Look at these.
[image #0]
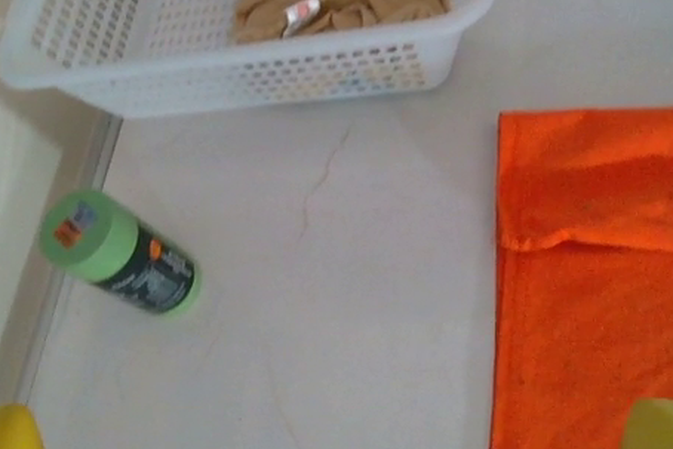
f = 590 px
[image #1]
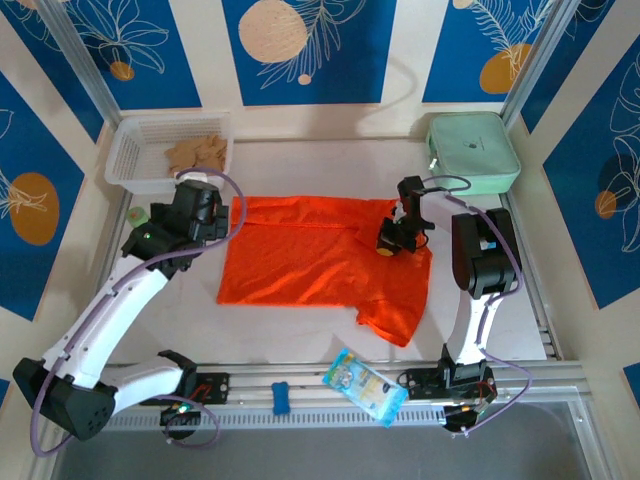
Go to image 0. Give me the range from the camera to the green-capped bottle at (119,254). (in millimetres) 330 millimetres, roughly.
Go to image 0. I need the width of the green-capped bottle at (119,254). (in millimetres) Close to 45 millimetres.
